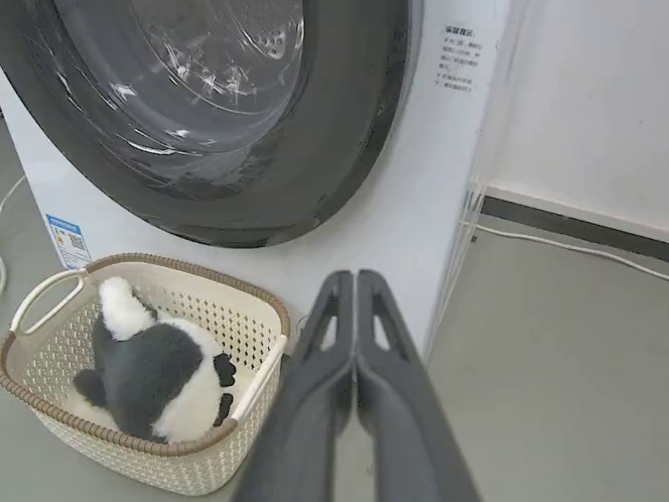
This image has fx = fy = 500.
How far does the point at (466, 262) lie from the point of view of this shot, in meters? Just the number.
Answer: 0.929
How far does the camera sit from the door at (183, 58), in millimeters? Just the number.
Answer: 535
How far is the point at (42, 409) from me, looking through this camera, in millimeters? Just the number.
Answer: 492
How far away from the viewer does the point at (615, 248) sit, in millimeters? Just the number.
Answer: 960
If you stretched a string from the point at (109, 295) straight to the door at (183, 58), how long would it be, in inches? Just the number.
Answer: 12.0
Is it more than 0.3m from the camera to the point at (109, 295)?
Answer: yes
